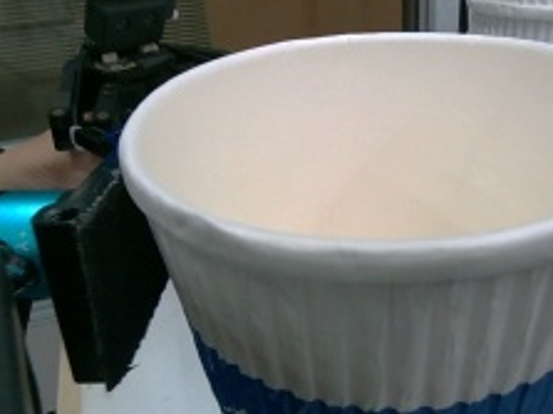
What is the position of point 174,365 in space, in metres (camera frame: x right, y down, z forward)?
(-0.060, 0.095, 0.336)

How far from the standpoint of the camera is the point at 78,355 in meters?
0.08

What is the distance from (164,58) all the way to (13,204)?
266 mm

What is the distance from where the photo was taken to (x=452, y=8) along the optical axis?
200.1cm

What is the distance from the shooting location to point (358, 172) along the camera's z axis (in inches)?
4.50

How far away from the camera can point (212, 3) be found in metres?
1.85

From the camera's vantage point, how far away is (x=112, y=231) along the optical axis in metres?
0.08

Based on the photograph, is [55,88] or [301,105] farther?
[55,88]

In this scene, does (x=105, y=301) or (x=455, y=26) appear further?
(x=455, y=26)

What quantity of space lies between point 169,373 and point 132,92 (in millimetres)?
166

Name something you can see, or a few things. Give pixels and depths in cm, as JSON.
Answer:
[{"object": "cup", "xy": [402, 251], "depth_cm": 5.0}]

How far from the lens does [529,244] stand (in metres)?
0.05

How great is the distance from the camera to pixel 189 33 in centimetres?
238.0

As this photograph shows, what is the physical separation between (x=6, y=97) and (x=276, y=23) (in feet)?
4.09

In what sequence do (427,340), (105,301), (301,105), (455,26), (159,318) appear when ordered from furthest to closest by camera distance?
(455,26) > (159,318) > (301,105) > (105,301) > (427,340)

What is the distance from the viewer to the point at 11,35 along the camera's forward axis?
228.8 cm

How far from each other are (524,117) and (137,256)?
0.239ft

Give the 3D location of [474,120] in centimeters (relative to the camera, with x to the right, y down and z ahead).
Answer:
(3.9, -1.7, 10.2)
